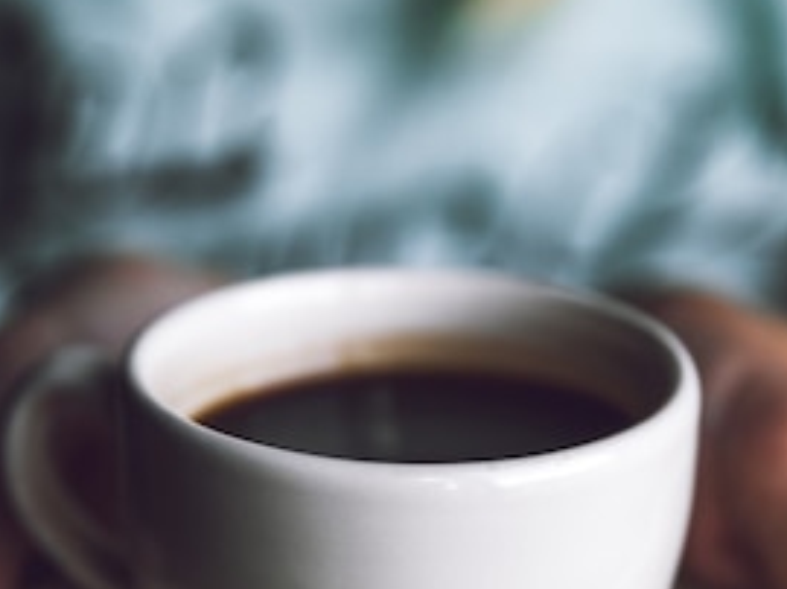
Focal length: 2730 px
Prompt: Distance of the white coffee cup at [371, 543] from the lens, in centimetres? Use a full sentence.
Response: The distance between the lens and the white coffee cup at [371, 543] is 42 centimetres.

